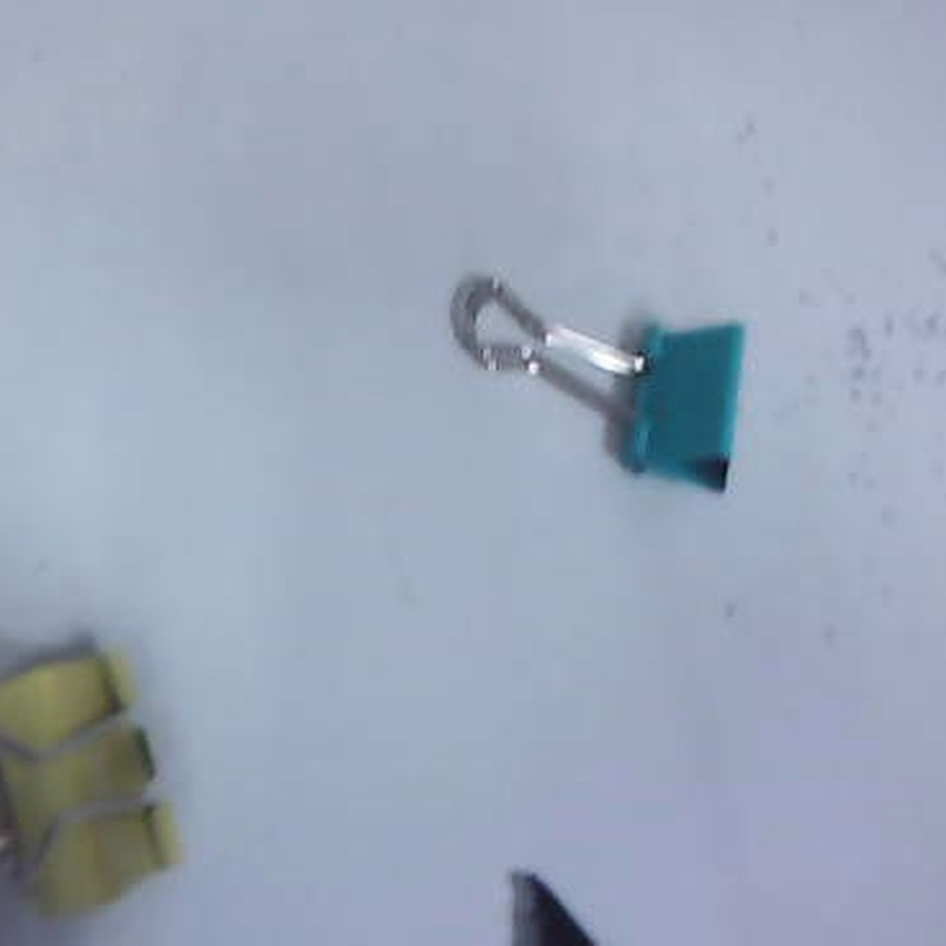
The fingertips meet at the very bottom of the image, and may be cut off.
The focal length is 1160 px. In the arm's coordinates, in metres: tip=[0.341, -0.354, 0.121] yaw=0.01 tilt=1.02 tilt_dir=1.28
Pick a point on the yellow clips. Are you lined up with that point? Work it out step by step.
Yellow clips: at (80, 780)
Going straight down, the gripper lands at: (77, 941)
Offset right in the image: about -0.004 m
Offset up in the image: about 0.016 m
Image right, in the arm's axes = (cos(yaw), sin(yaw)) = (cos(0.01), sin(0.01)) = (1.000, 0.010)
Image up, in the arm's axes = (-sin(yaw), cos(yaw)) = (-0.010, 1.000)
Move = offset right * image right + offset up * image up = -0.004 * (1.000, 0.010) + 0.016 * (-0.010, 1.000) = (-0.004, 0.016) m
Goal = tip + move = (0.341, -0.354) + (-0.004, 0.016) = (0.337, -0.338) m
Distance to move = sqrt((-0.004)^2 + 0.016^2) = 0.016 m
Lined up (within 0.02 m)? 0.016 < 0.02, so yes
